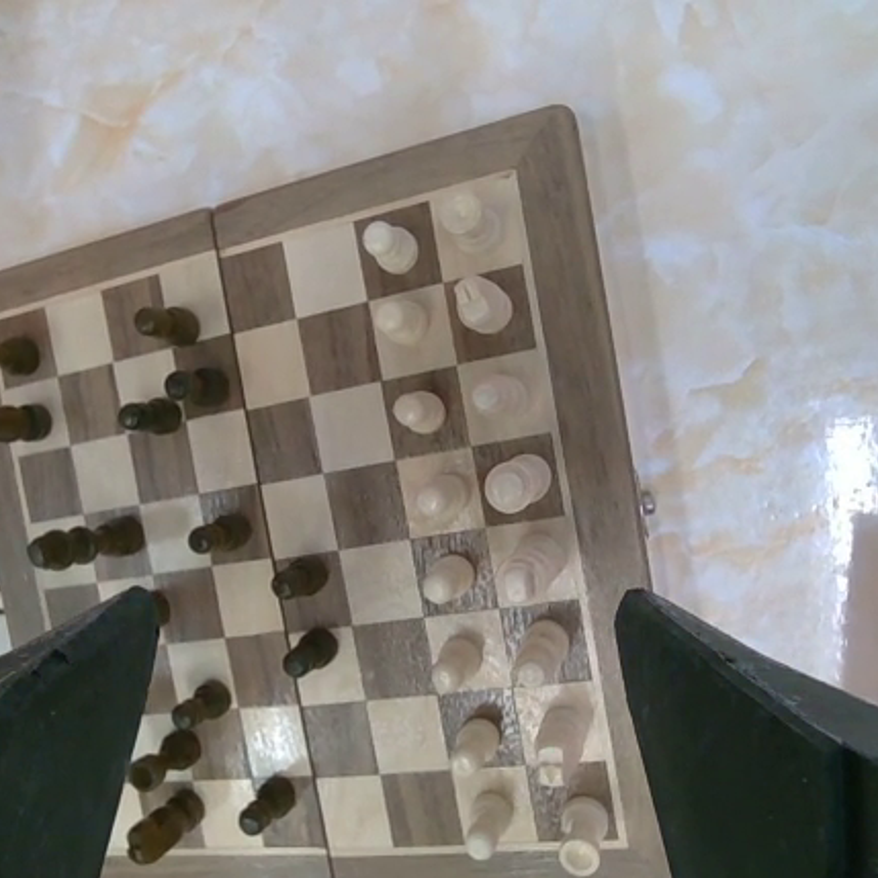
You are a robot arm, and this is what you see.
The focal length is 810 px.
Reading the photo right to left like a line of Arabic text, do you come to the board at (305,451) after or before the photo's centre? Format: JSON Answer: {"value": "after"}
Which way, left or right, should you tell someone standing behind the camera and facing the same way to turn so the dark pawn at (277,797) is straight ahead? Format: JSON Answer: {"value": "left"}
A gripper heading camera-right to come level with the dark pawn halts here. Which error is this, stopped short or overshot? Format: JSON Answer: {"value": "overshot"}
